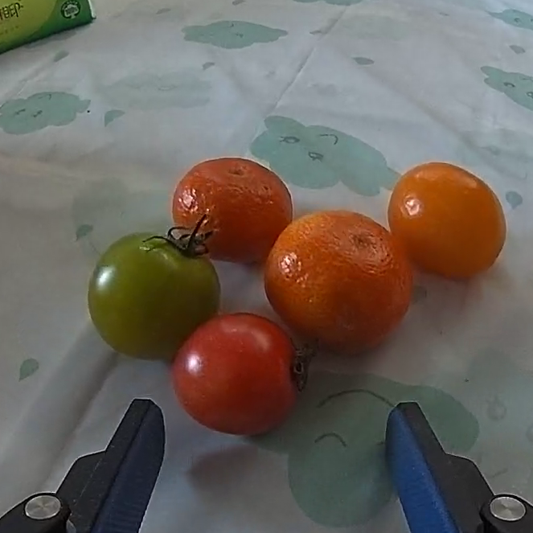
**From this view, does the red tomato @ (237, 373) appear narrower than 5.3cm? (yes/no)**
yes

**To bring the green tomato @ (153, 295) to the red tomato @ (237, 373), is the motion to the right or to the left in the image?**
right

